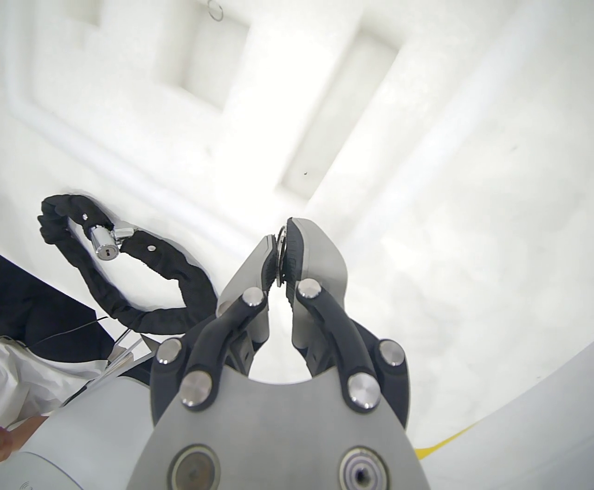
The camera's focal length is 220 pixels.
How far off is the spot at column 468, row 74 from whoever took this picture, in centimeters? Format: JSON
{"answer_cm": 11.7}

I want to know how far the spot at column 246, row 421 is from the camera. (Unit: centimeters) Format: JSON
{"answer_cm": 5.3}

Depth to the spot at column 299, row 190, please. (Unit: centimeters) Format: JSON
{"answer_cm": 17.5}

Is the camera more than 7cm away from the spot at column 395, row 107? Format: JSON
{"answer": true}

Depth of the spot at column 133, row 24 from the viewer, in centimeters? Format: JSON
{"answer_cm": 14.1}

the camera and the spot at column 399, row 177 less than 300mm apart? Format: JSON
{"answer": true}

